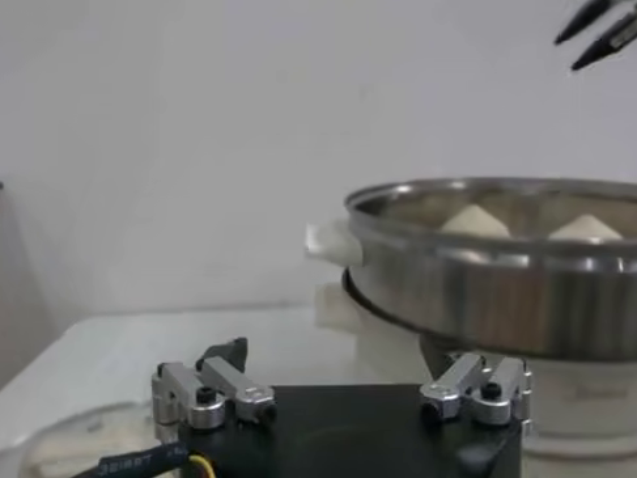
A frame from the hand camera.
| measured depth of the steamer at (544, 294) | 24 cm. |
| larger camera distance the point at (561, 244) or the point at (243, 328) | The point at (243, 328). |
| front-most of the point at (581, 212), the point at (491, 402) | The point at (491, 402). |
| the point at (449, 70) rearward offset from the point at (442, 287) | 36 cm. |
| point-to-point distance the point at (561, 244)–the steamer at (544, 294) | 3 cm. |
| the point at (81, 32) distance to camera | 59 cm. |
